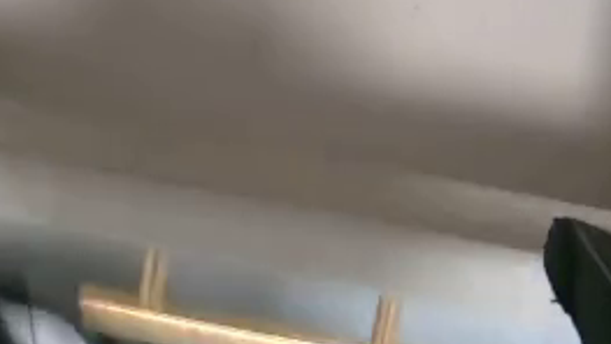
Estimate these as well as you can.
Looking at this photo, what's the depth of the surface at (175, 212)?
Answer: About 22.0 centimeters
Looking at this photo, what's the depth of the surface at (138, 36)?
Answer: About 38.0 centimeters
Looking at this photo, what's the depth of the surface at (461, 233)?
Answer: About 24.6 centimeters
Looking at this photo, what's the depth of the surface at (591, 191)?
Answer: About 39.4 centimeters
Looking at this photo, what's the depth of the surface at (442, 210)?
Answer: About 25.0 centimeters
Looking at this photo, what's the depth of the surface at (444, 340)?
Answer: About 77.0 centimeters
